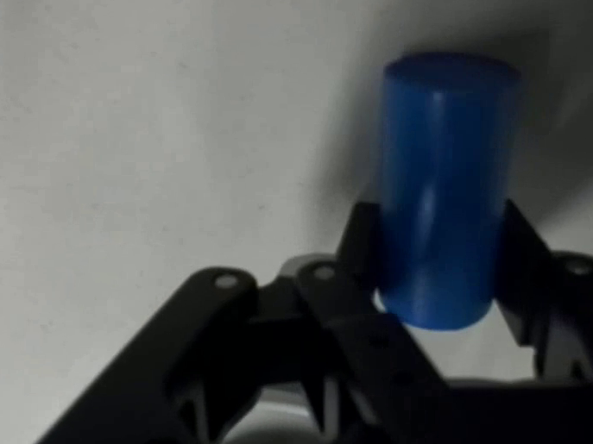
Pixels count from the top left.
The width of the blue block is 2.9 cm.
In real life, the blue block is about 6.5 cm long.
